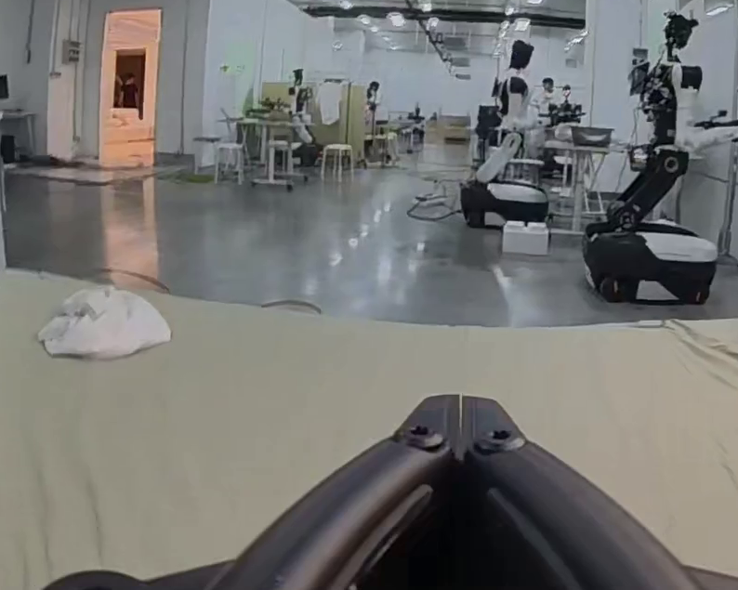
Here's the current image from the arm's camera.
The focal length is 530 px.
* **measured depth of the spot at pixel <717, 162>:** 3059 millimetres
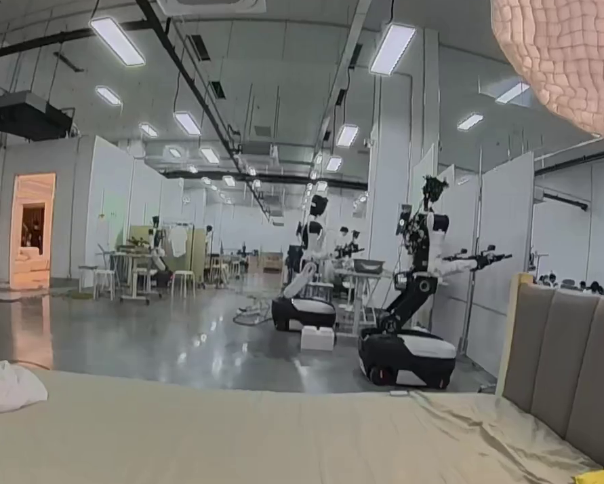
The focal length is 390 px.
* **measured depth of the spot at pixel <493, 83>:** 6481 millimetres
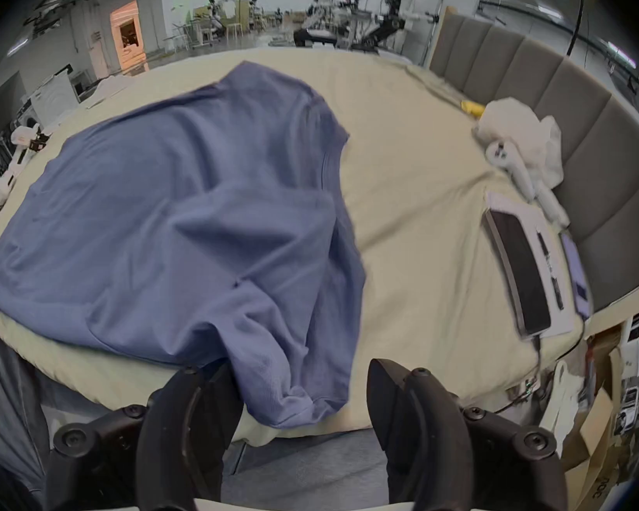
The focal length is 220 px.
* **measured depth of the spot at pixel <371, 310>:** 155 millimetres
